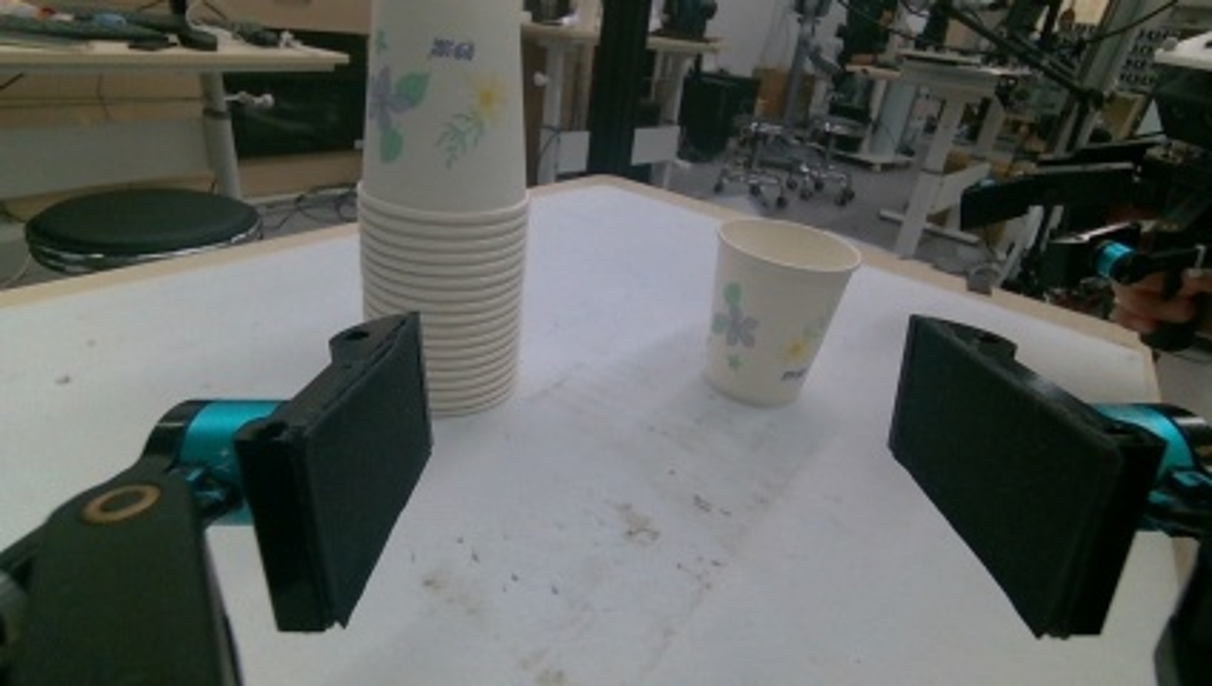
**How long is the cup at <781, 301> in reality?
A. 6.1 centimeters
B. 15.4 centimeters
C. 3.8 centimeters
D. 9.7 centimeters**
D. 9.7 centimeters

**Tell me if the cup at <781, 301> is wider than 3 centimeters.
A. Yes
B. No**
A. Yes

**Give me the depth of the cup at <781, 301>.
A. 29.1 centimeters
B. 62.4 centimeters**
A. 29.1 centimeters

